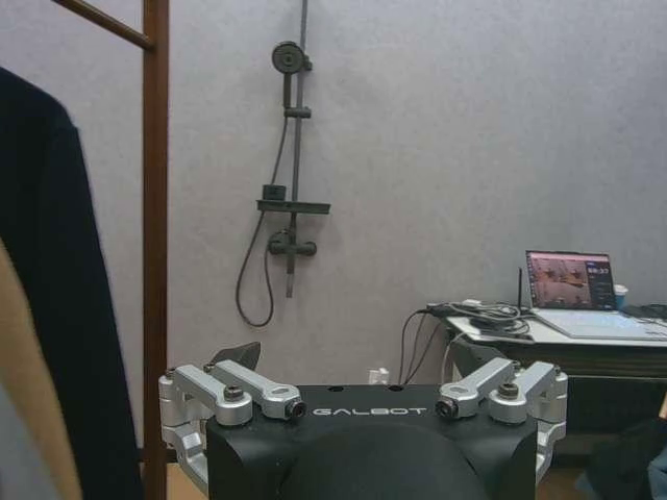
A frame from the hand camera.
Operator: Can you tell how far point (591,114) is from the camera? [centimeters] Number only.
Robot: 171.6
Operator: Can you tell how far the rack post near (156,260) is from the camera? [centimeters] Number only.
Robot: 85.8
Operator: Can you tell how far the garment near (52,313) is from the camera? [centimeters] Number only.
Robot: 44.4
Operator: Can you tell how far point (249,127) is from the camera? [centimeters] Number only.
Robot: 163.3
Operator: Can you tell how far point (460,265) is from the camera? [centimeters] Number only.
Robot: 174.4
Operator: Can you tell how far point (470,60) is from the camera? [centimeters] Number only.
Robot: 166.5
